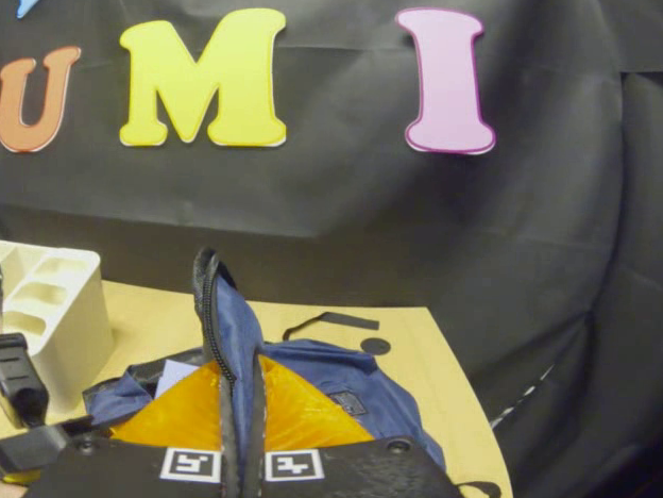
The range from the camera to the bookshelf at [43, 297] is 14.0 inches.
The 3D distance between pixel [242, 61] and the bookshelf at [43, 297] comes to 22.4 inches.
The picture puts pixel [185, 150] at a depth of 24.0 inches.
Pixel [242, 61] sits 21.4 inches from the camera.
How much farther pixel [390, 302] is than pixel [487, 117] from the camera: 8.1 inches.
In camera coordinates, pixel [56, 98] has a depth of 22.1 inches.
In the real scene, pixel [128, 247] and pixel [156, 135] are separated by 11.3 inches, point to point.
